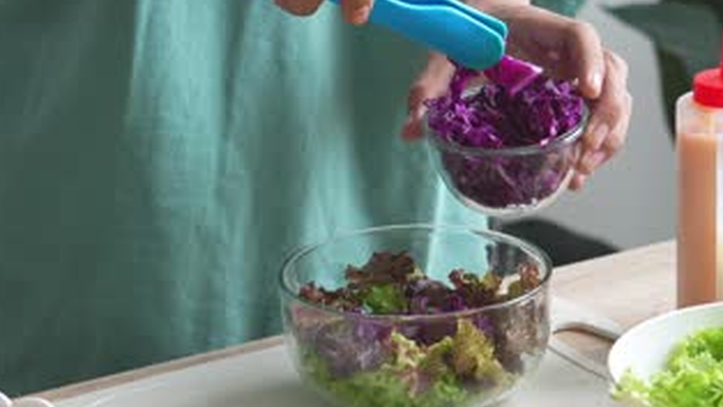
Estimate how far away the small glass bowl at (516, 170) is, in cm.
224.7
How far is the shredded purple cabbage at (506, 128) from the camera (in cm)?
224.5
